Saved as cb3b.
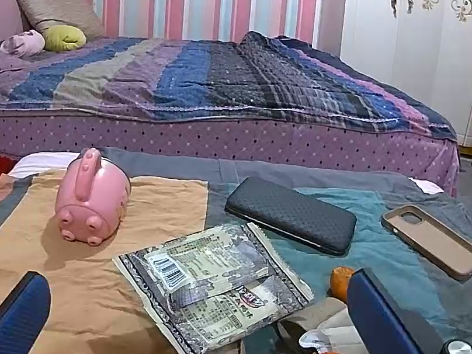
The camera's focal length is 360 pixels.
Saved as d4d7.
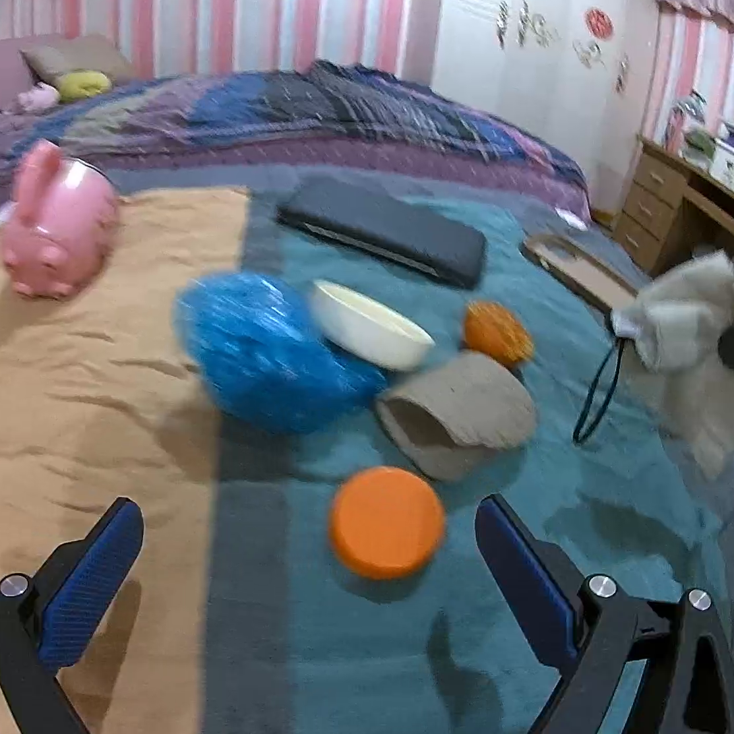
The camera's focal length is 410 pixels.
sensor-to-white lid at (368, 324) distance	16 centimeters
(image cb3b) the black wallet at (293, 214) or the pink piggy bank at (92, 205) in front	the pink piggy bank
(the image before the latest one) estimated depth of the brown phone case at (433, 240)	38 centimeters
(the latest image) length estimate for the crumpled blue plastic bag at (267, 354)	8 centimeters
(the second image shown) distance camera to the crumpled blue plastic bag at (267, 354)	15 centimeters
